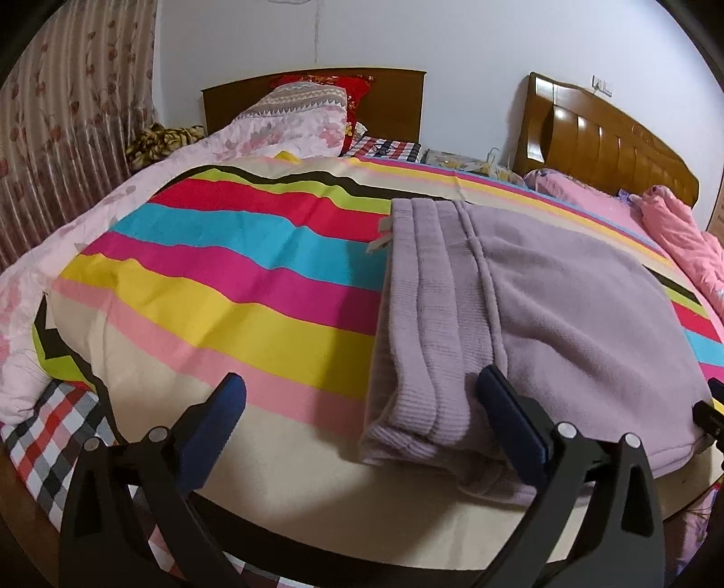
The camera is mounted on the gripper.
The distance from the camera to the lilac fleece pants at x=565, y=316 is 4.8 inches.
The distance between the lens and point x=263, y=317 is 7.4 inches.
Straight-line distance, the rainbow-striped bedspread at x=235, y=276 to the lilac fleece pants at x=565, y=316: 9.1 inches.
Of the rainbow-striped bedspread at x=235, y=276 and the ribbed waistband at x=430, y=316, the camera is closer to the ribbed waistband.
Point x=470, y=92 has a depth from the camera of 47.3 inches.
